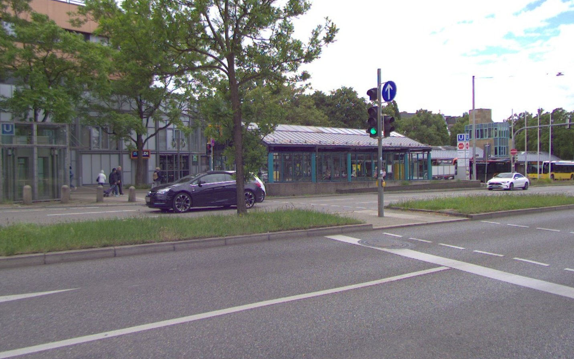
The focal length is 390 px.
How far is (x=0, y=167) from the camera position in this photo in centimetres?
1684

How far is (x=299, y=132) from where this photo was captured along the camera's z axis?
27.3 metres

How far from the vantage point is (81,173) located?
31352 mm

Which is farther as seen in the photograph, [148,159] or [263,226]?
[148,159]

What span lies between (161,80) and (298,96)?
29854 millimetres

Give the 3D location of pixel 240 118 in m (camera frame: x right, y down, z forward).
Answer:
(-1.11, -1.41, 9.30)

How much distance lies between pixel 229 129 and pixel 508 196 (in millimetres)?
11460

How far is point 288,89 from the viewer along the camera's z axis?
36517 millimetres

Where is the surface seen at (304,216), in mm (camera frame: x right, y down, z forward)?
(389, 790, 8974)

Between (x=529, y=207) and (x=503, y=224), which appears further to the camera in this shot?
(x=529, y=207)

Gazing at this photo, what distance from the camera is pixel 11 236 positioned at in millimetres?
6126

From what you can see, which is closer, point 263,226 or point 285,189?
point 263,226

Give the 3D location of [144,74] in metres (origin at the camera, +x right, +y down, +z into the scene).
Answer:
(-2.89, -2.04, 7.76)

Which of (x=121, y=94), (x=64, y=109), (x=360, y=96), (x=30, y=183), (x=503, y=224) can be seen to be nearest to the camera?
(x=503, y=224)

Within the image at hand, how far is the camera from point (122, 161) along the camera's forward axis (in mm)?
33490

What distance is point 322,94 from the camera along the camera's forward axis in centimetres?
7709

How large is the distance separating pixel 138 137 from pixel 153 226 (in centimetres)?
2451

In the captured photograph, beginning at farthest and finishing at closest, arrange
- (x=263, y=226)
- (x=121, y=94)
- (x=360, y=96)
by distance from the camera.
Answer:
(x=360, y=96) → (x=121, y=94) → (x=263, y=226)

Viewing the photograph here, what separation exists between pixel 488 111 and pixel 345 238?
73242mm

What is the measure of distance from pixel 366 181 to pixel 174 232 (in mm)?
23638

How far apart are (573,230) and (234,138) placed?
320 inches

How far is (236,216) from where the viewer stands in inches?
341

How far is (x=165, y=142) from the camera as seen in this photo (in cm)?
3601
